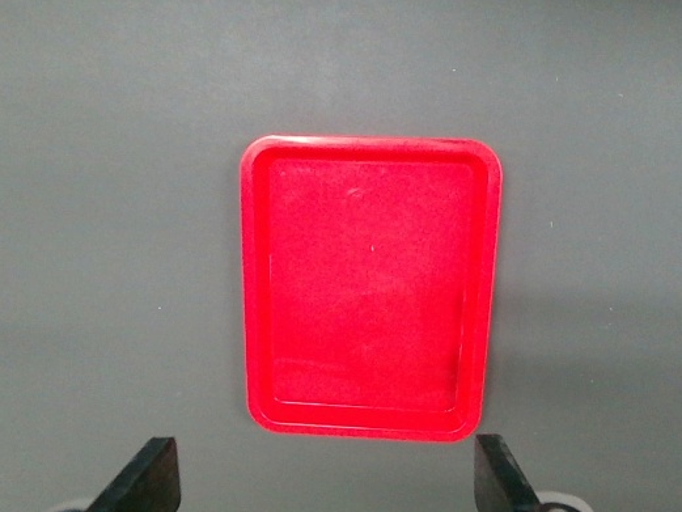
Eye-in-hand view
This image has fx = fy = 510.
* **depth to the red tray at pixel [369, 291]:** 56.3 centimeters
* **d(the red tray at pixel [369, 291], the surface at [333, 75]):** 23.0 centimeters
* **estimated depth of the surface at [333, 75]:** 52.5 centimeters
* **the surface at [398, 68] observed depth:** 51.6 centimeters
